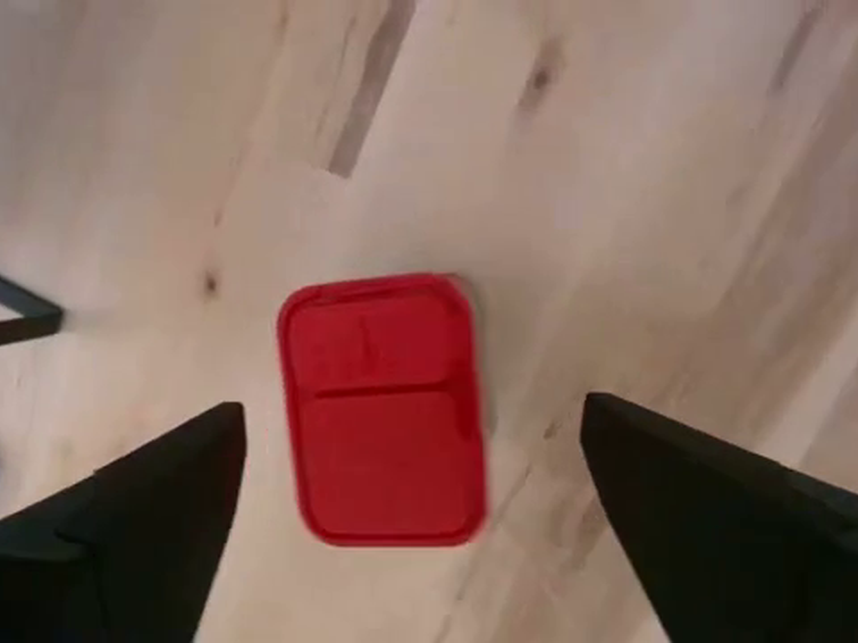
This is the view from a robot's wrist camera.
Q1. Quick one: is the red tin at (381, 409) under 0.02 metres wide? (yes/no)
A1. No

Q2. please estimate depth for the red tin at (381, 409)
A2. Around 0.137 metres

